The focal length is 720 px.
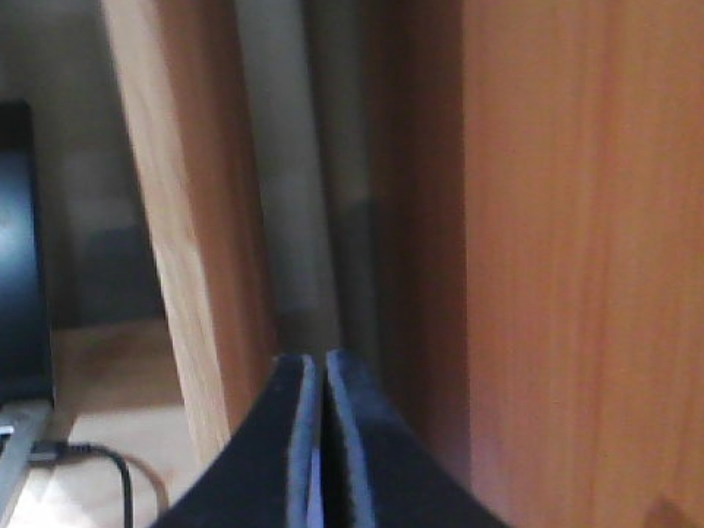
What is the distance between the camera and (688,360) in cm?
22.1

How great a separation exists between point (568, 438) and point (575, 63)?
149mm

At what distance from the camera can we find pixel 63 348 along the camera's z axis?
1.847 ft

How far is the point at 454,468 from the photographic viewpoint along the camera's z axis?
493 mm

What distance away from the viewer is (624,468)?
26.4 cm

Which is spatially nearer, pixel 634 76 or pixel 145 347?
pixel 634 76

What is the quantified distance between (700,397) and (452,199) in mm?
195

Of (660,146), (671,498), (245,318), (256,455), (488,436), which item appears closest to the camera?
(256,455)

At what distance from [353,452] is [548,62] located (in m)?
0.22

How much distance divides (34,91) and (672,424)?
506 mm

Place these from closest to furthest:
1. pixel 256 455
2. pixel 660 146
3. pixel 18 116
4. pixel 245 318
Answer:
pixel 256 455 → pixel 660 146 → pixel 245 318 → pixel 18 116

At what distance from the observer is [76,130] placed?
56.9cm

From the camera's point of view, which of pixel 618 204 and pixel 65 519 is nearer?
pixel 618 204

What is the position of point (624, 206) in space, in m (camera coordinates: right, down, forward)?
(0.087, -0.019, 0.238)

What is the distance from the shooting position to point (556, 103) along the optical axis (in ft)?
0.88

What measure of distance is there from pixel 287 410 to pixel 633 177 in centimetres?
17.3

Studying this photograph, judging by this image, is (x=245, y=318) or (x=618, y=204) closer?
(x=618, y=204)

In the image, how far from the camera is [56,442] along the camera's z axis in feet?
1.47

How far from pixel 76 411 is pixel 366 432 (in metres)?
0.45

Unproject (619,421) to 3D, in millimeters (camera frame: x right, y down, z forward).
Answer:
(93, 55, 262)

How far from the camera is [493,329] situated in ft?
1.18

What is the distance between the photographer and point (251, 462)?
0.08 meters

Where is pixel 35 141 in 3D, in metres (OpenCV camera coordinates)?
(-0.251, -0.098, 0.561)
